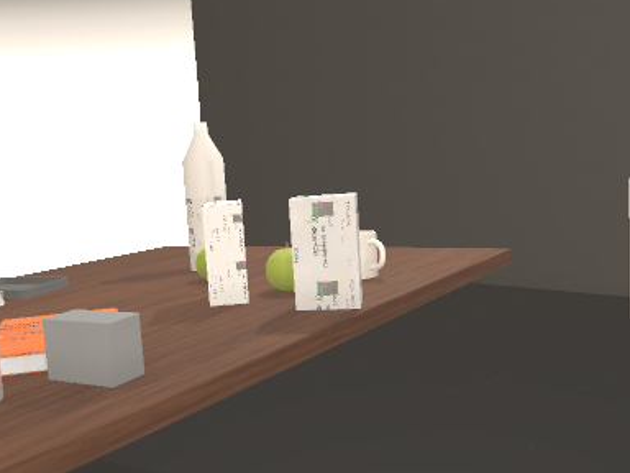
The real-world distance between the surface at <328, 294> and the box at <325, 252> is approximately 6.3 cm.
The surface at <368, 268> appears at a camera distance of 140.0 cm.
The surface at <258, 278> has a depth from the camera of 147.6 cm.
Out of the surface at <328, 294> and the surface at <263, 263>, closest to the camera is the surface at <328, 294>.
